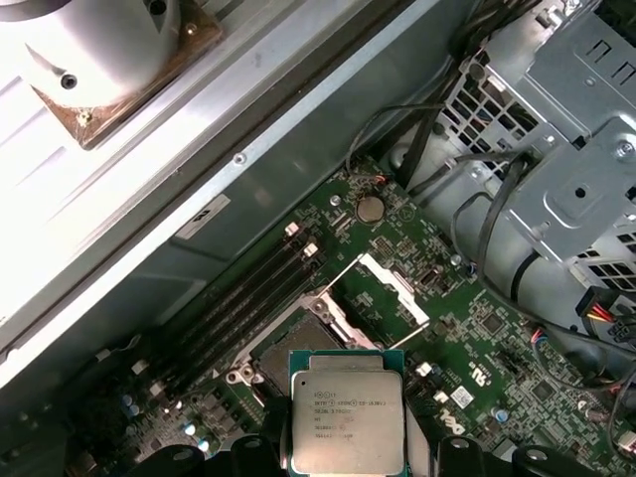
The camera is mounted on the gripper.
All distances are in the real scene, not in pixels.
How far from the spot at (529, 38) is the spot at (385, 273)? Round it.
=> 17 centimetres
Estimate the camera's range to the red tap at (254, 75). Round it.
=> not visible
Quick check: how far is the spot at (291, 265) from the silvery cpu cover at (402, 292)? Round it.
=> 8 centimetres
